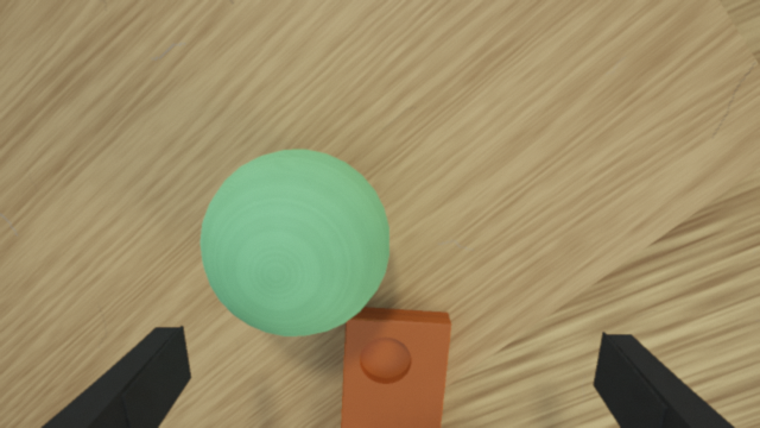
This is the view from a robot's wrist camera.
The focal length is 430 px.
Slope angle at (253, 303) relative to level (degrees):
24°
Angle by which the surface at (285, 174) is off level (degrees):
56°
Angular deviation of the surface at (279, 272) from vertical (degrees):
86°
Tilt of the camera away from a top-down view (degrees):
13°
